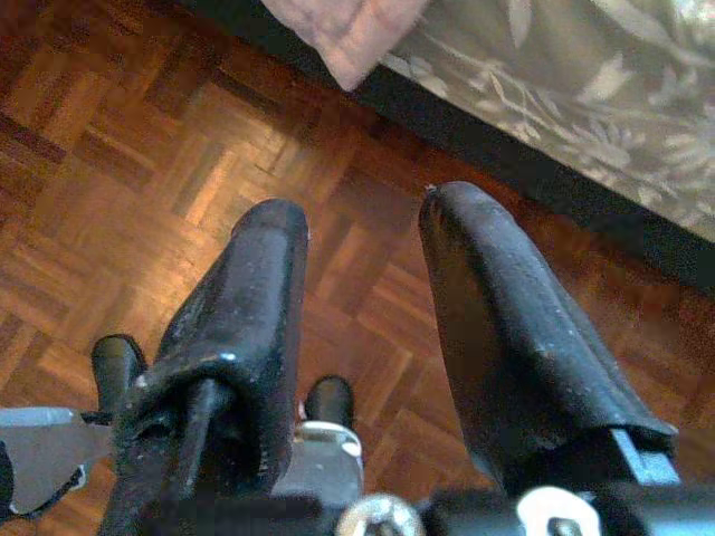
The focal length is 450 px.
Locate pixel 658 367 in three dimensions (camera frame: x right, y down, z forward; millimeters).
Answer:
(488, 164, 703)

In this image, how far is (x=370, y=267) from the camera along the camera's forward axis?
68.7 cm

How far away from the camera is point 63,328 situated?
25.88 inches

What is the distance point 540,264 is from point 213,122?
0.693 meters

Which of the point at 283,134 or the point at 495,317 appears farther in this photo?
the point at 283,134

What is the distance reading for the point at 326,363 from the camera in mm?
681

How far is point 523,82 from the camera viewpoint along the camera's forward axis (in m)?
0.400

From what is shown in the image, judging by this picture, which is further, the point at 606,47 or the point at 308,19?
the point at 308,19

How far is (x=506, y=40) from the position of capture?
0.367 m

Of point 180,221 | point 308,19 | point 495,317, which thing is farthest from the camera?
point 180,221

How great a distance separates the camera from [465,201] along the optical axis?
8.2 cm

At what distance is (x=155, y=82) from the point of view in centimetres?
67.8

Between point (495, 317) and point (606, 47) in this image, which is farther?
point (606, 47)

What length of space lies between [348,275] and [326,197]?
12.4cm

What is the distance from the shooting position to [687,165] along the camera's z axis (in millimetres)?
397

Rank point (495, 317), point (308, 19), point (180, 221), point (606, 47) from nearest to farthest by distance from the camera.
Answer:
point (495, 317) < point (606, 47) < point (308, 19) < point (180, 221)

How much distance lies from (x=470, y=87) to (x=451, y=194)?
404mm

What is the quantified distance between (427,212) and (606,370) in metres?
0.047

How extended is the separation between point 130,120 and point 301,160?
265 mm

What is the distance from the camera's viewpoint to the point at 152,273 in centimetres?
66.6

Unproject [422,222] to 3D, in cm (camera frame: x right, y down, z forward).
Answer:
(1.6, -0.9, 10.0)

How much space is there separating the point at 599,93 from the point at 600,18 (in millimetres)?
72

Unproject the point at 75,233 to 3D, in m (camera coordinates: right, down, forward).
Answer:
(-0.414, -0.047, 0.664)
